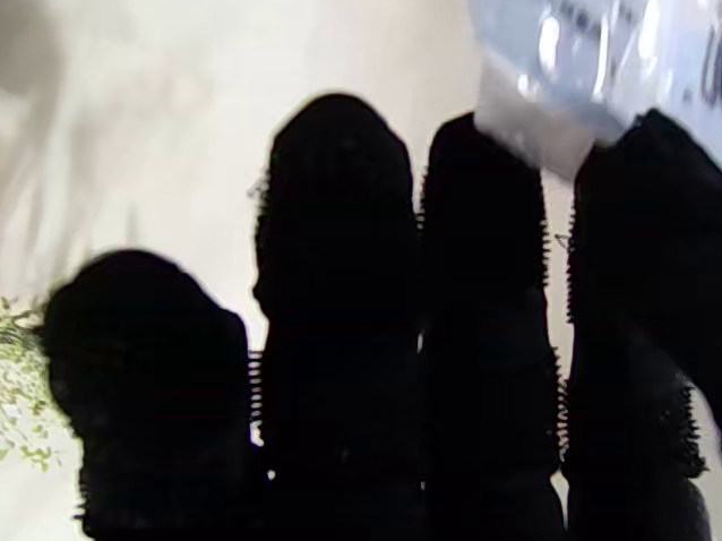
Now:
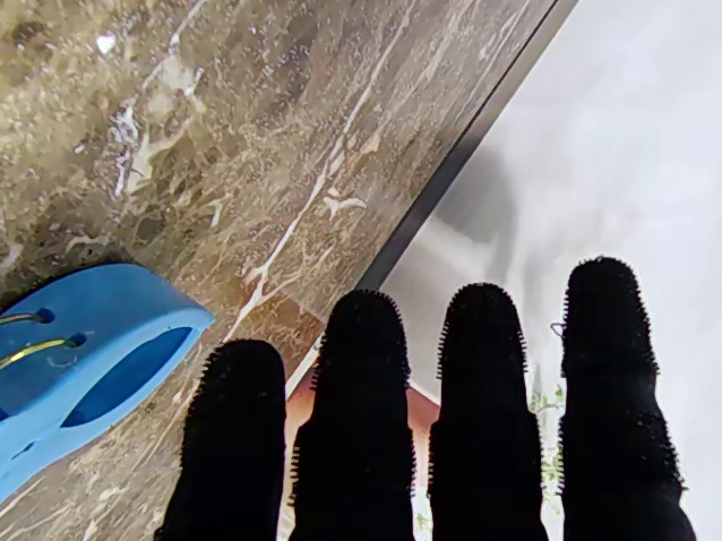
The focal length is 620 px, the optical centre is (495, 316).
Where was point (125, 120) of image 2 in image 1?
out of view
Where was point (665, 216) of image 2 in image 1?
[246, 92]
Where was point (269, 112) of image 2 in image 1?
out of view
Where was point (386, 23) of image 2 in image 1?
out of view
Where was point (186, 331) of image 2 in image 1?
out of view
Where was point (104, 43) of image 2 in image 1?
out of view
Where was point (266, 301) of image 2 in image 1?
out of view
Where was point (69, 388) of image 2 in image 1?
out of view
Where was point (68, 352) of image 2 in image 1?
out of view
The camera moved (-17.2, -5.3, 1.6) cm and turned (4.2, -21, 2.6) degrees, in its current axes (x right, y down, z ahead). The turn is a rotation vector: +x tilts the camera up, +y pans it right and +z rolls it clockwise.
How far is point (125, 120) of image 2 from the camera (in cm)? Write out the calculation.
Match in image 1: out of view, so can't triangulate
Depth by eye ~ 16.1 cm
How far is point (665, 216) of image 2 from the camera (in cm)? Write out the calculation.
Match in image 1: (246, 92)
Lens distortion: small
Corrected for the turn = (246, 92) rotated by (-4.2, 21, -2.6) degrees = (480, 162)
Disparity in x = 480 - 665 = -185 px
Pixels from centre = 480 - 495 = -15 px
Depth = (focal length * move right - pixels from centre * move ahead) / disparity = (620 * (-17.2) - (-15) * 1.6) / (-185) = (-10664 - (-24)) / (-185) = -10640 / (-185) = 57.5 cm
